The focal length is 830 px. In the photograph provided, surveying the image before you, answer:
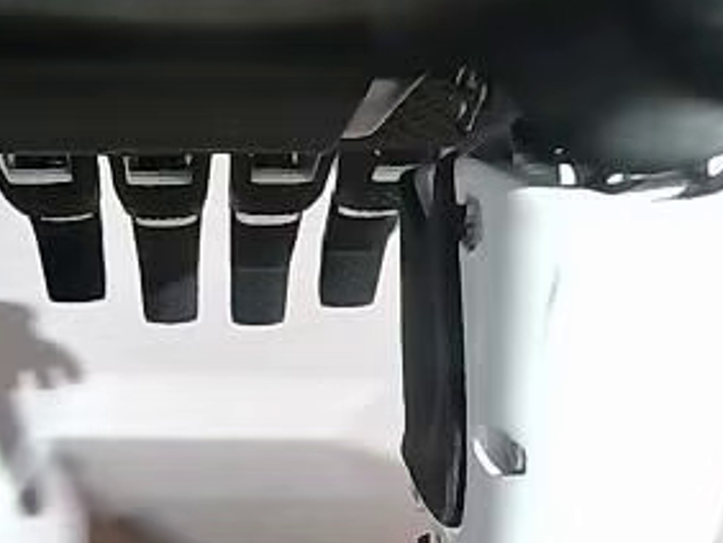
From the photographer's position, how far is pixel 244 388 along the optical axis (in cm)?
74.4

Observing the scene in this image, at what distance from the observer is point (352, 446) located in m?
0.797

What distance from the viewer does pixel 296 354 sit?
77.8 centimetres

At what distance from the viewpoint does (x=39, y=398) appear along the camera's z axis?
2.108 feet

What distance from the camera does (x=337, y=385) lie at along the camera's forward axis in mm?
798

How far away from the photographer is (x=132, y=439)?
680mm

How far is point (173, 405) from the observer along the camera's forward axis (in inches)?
27.76

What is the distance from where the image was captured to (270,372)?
29.97 inches
